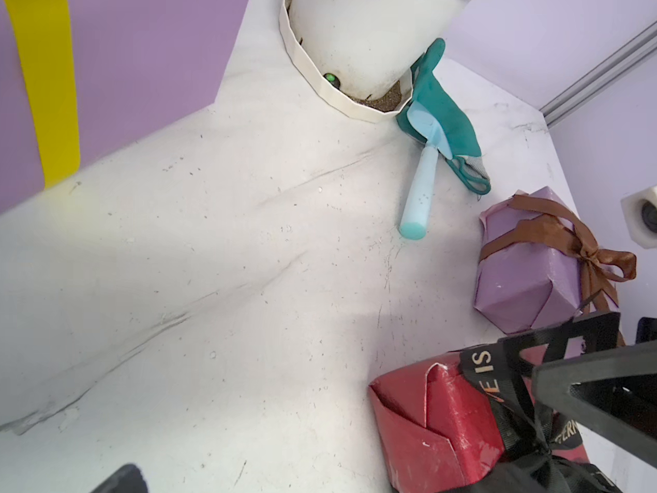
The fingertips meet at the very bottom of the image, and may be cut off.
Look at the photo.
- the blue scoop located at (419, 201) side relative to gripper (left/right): right
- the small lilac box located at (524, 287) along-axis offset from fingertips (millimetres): 230
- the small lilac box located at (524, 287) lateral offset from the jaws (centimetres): right: 19
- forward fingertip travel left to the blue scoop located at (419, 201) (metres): 0.28
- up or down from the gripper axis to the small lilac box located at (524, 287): down
